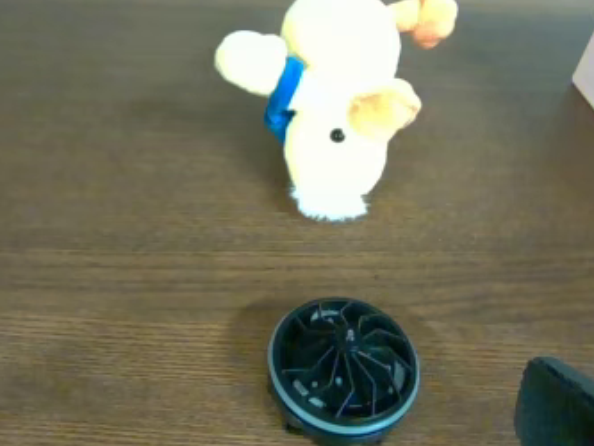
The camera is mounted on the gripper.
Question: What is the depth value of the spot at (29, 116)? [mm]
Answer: 321

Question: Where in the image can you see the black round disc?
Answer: (341, 370)

